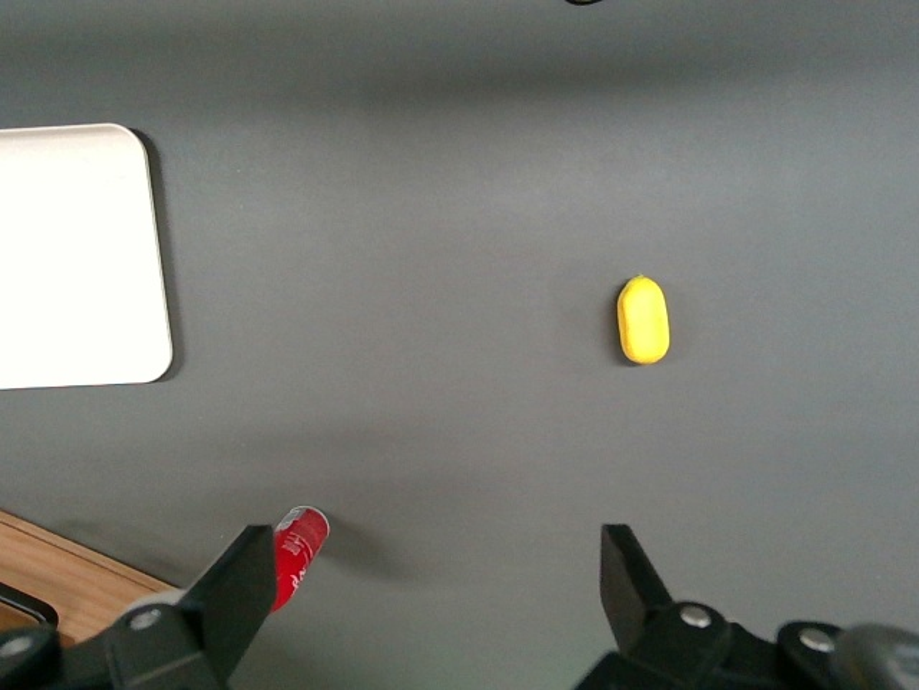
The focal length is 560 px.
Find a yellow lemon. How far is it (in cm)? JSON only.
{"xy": [644, 318], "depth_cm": 52.5}
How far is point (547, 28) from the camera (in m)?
0.54
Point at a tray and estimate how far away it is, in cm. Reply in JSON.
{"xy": [72, 258], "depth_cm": 57.6}
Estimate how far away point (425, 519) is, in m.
0.62
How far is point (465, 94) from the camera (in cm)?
54.7
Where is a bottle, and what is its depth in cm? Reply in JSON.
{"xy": [296, 554], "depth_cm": 53.9}
